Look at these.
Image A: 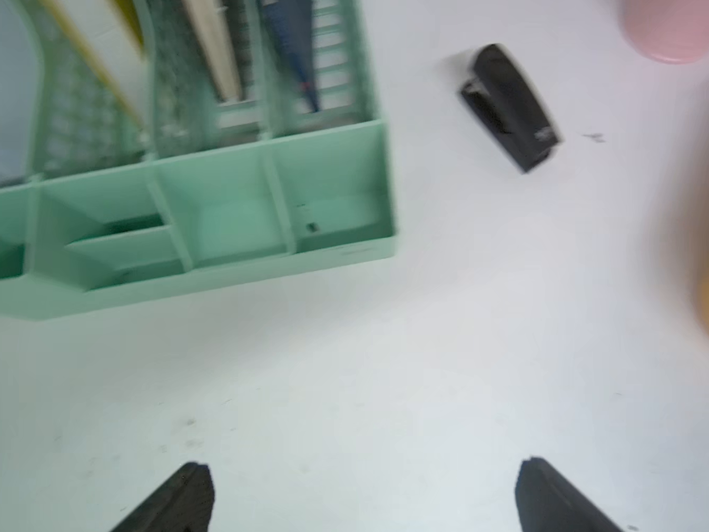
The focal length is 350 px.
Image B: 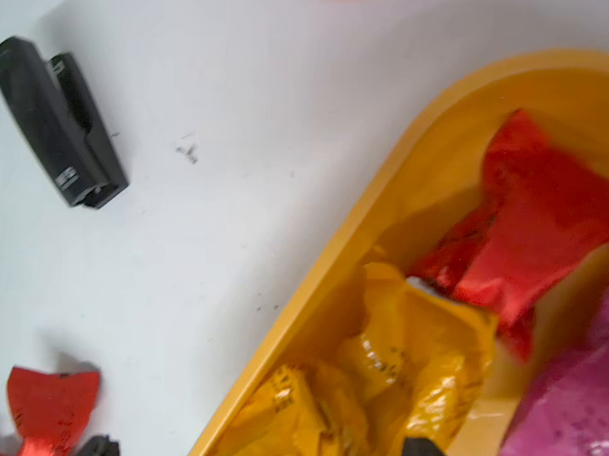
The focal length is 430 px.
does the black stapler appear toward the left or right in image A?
right
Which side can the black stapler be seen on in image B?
left
